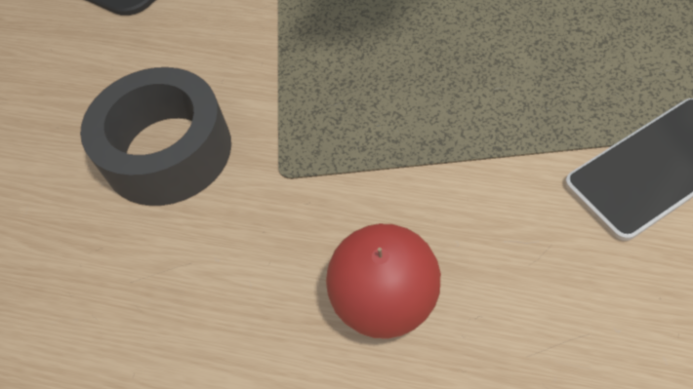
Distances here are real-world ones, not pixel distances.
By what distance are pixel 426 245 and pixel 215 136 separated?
21.0cm

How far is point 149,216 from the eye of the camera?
0.569m

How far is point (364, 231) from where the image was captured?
0.460 metres

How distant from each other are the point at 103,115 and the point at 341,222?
221mm

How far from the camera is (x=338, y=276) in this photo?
0.448m

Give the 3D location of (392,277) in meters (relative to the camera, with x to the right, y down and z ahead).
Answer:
(0.031, 0.055, 0.434)

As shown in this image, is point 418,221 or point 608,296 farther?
point 418,221

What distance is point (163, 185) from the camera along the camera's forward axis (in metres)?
0.550

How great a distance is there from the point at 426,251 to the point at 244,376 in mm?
164

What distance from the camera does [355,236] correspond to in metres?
0.459

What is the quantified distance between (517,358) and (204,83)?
34.5 cm

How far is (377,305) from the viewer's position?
43.4 cm

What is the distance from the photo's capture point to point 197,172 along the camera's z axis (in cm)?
55.7

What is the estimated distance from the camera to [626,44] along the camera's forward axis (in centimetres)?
61.6

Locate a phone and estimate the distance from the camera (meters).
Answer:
(659, 168), 0.530 meters

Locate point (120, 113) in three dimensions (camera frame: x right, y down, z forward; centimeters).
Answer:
(-19.7, -7.0, 58.9)
